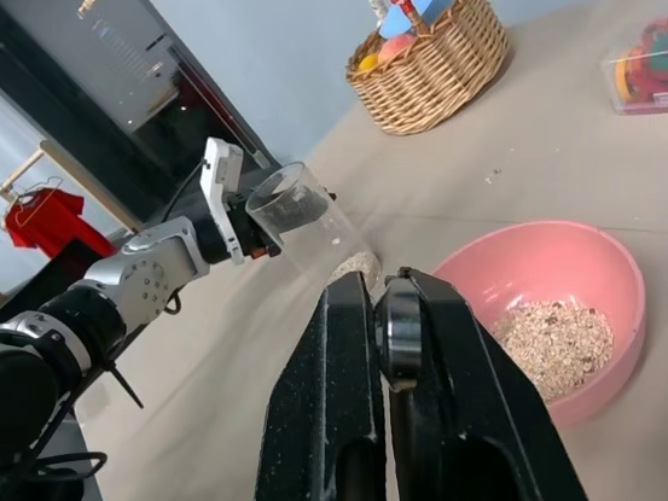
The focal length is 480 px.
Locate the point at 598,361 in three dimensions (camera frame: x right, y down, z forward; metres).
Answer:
(0.140, 0.059, 0.252)

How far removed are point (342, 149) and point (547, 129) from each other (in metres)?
0.342

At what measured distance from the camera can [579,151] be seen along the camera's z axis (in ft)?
1.305

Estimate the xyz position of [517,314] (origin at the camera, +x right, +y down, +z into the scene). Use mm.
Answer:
(117, 41, 305)

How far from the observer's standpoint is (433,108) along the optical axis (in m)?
0.569

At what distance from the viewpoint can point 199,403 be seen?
46.8cm

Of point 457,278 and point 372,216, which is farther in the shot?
point 372,216

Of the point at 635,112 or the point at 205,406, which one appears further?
the point at 205,406

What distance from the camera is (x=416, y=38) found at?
0.540m

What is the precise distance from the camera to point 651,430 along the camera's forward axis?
22.3 centimetres

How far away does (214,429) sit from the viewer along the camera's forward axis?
0.426m

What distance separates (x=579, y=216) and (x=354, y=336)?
0.326 metres

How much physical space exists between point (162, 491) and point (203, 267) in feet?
0.671

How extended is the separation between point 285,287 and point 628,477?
371mm

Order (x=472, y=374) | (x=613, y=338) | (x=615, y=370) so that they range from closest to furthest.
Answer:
1. (x=472, y=374)
2. (x=615, y=370)
3. (x=613, y=338)

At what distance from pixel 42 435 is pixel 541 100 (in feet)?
1.700

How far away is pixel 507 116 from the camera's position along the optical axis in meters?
0.501

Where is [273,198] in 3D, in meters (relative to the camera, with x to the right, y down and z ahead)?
(-0.049, -0.042, 0.391)

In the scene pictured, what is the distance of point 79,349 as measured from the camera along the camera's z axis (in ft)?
1.145

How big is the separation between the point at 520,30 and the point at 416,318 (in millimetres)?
674

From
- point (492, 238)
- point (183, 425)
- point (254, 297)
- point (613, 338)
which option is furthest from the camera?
point (254, 297)

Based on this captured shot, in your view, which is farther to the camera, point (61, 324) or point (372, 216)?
point (372, 216)

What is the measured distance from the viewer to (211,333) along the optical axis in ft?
1.838
